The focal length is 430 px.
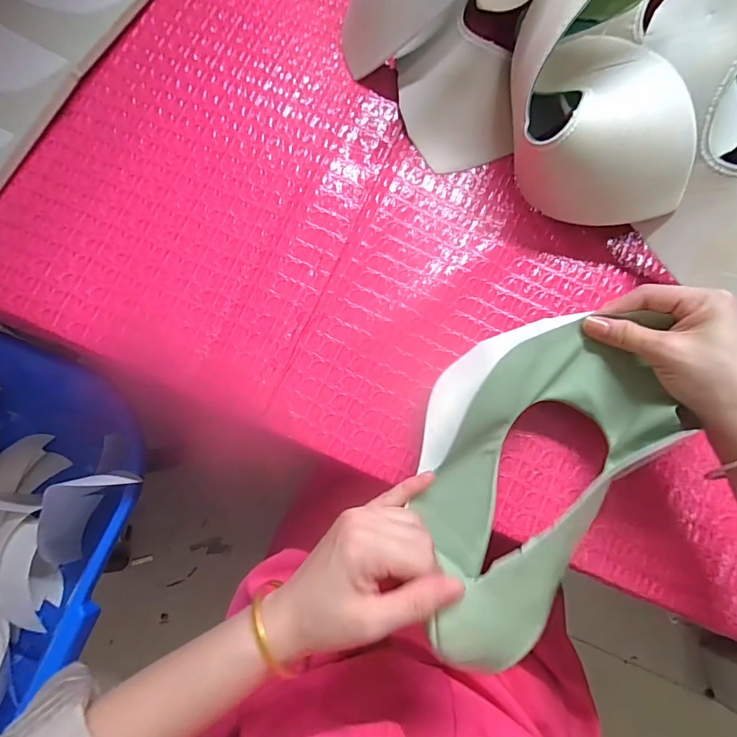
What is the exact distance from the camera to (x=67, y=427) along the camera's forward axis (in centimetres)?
64.3

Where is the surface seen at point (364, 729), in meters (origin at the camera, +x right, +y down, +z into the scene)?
(-0.003, 0.247, 0.297)

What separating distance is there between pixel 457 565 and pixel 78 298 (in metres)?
0.350

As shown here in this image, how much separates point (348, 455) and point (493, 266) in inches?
7.48

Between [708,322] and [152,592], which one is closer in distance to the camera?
[708,322]

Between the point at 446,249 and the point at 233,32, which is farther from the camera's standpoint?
the point at 233,32

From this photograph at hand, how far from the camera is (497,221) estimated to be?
0.360m

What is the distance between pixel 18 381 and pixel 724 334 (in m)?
0.825

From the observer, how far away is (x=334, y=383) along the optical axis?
0.338 meters

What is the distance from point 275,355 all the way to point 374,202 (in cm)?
15.1

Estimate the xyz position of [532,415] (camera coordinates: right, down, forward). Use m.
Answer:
(0.124, 0.036, 0.329)

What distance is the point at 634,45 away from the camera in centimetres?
30.9

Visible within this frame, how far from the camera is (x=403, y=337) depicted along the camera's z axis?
1.123 ft

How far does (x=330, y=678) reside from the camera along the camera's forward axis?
0.370 meters

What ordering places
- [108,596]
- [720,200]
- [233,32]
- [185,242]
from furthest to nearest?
1. [108,596]
2. [233,32]
3. [185,242]
4. [720,200]

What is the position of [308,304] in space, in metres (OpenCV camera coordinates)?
(-0.048, -0.051, 0.347)

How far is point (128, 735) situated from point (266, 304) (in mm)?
276

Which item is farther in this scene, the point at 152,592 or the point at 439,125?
the point at 152,592

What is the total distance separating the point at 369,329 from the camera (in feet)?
1.127

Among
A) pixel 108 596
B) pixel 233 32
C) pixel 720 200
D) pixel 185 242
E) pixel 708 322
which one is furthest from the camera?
pixel 108 596

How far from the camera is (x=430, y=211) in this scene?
1.196 feet

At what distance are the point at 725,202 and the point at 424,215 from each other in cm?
20.8

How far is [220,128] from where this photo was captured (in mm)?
379
